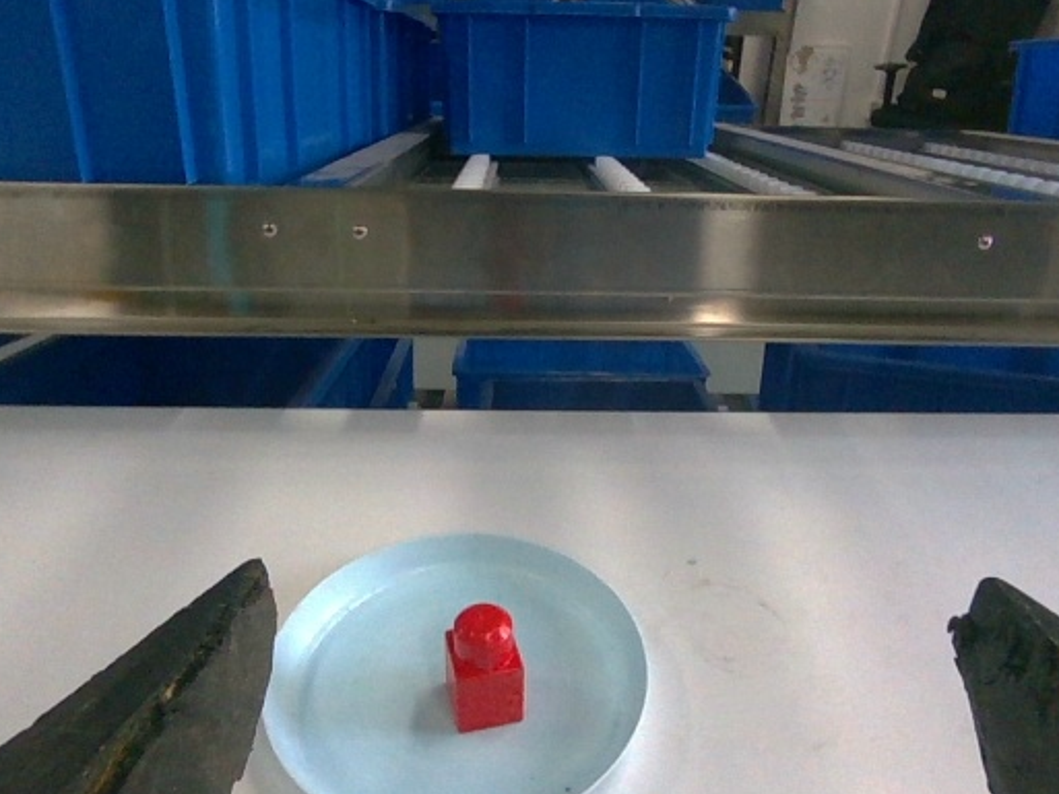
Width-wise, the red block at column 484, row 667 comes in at 33 millimeters.
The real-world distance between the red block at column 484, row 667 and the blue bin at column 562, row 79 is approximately 772 millimeters.
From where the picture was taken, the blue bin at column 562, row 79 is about 951 millimeters away.
